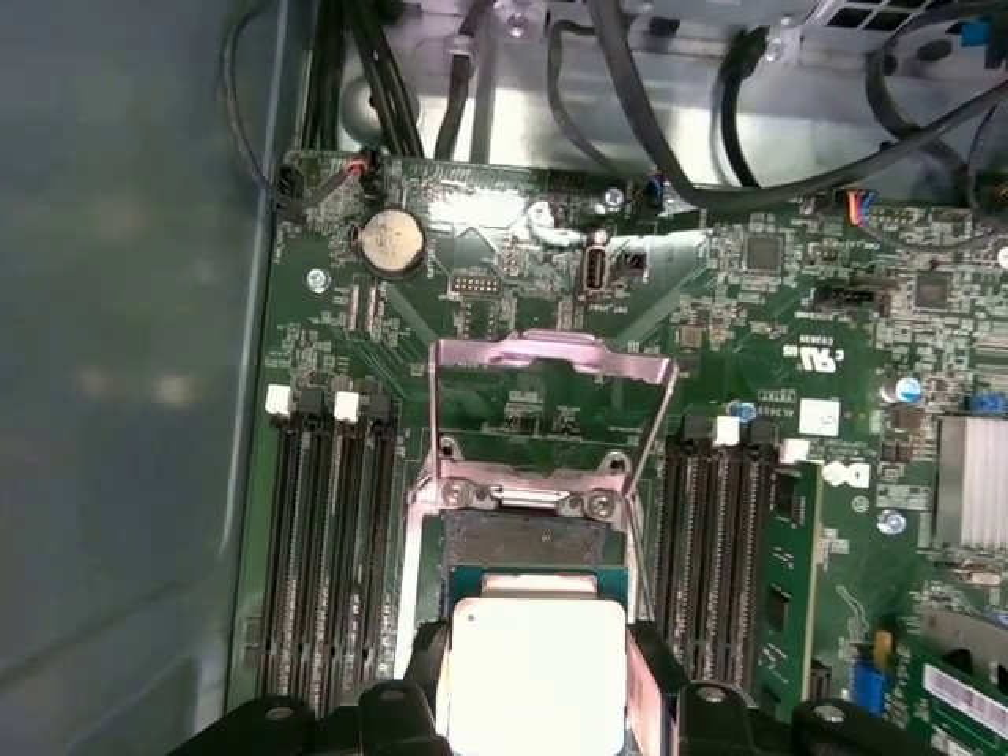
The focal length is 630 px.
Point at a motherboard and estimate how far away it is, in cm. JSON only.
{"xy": [810, 366], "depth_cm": 20.7}
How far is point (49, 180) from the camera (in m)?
0.106
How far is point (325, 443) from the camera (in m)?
0.198
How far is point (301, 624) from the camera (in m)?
0.198
